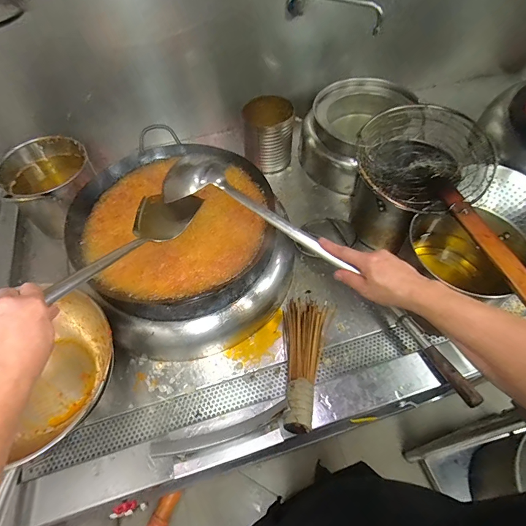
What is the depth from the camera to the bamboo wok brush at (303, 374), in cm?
72.8
